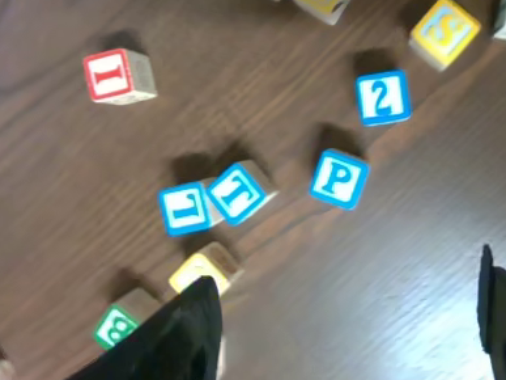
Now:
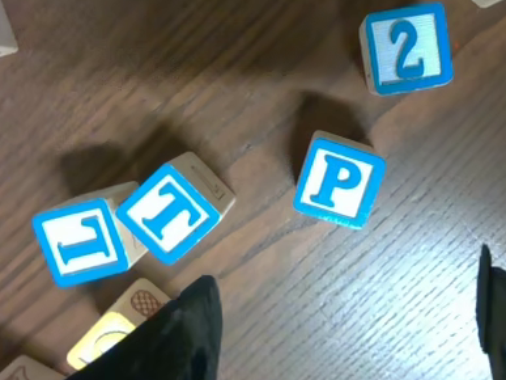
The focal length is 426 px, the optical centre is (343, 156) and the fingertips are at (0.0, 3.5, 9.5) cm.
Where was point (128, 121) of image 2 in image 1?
[215, 139]
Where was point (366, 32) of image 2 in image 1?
[357, 87]
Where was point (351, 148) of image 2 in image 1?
[347, 157]
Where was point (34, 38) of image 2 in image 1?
[166, 89]
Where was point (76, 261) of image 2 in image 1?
[181, 219]
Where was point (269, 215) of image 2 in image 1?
[299, 204]
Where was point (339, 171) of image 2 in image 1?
[339, 171]
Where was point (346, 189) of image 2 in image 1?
[342, 183]
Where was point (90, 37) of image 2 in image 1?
[197, 88]
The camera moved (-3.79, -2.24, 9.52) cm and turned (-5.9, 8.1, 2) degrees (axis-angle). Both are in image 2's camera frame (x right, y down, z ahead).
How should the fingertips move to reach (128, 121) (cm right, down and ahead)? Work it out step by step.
In image 1: (215, 139)
Lens distortion: small
Without the rotation = (215, 139) rotated by (5.9, -8.1, -2) degrees = (143, 98)
Parallax in y = 98 - 121 = -23 px
Pixels from centre = 98 - 156 = -58 px
Depth = (focal length · move down - pixels from centre · move ahead) / parallax = (426 · (-2.24) - (-58) · 9.52) / (-23) = (-954.24 - (-552.16)) / (-23) = -402.08 / (-23) = 17.5 cm
Right of the camera = (x - centre x) · depth / focal length = (128 - 343) · 17.5 / 426 = -8.8 cm
Down from the camera = (y - centre y) · depth / focal length = (121 - 156) · 17.5 / 426 = -1.4 cm
From the fingertips = (right, down, depth) - fingertips = (-8.8, -1.4, 17.5) - (0.0, 3.5, 9.5) = (-8.8, -4.9, 8.0) cm
If I closed now, would that point be between the fingertips? no
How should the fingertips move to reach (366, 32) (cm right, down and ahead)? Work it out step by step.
In image 1: (357, 87)
Lens distortion: small
Without the rotation = (357, 87) rotated by (5.9, -8.1, -2) degrees = (293, 41)
Parallax in x = 293 - 366 = -73 px
Pixels from centre = 293 - 343 = -50 px
Depth = (focal length · move right - pixels from centre · move ahead) / parallax = (426 · (-3.79) - (-50) · 9.52) / (-73) = (-1614.54 - (-476)) / (-73) = -1138.54 / (-73) = 15.6 cm
Right of the camera = (x - centre x) · depth / focal length = (366 - 343) · 15.6 / 426 = 0.8 cm
Down from the camera = (y - centre y) · depth / focal length = (32 - 156) · 15.6 / 426 = -4.5 cm
From the fingertips = (right, down, depth) - fingertips = (0.8, -4.5, 15.6) - (0.0, 3.5, 9.5) = (0.8, -8.0, 6.1) cm
If I closed now, would that point be between the fingertips? no
